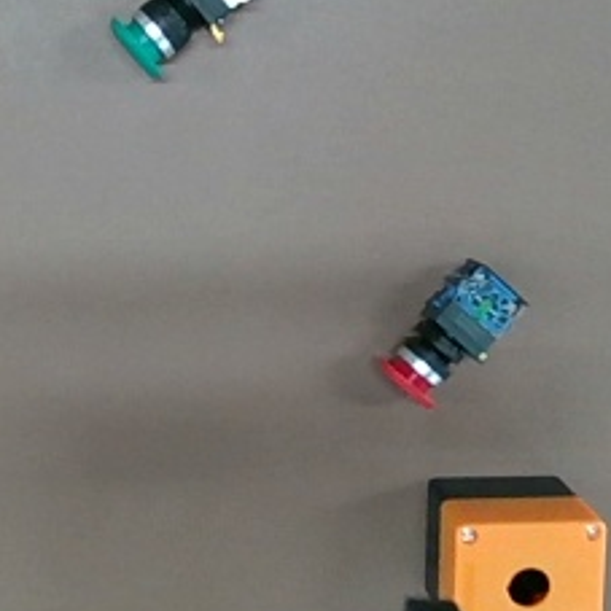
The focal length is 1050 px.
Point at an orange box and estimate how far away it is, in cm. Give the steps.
Location: (518, 545)
Edge pixels: (429, 563), (604, 563)
Span in pixels = 604 - 429 = 175 px
Physical span ≈ 8.8 cm
Depth = focal length * physical span / span in pixels = 1050 * 8.8 / 175 = 52.8 cm
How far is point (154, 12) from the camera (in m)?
0.522
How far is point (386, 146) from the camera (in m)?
0.556
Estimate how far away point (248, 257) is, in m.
0.566
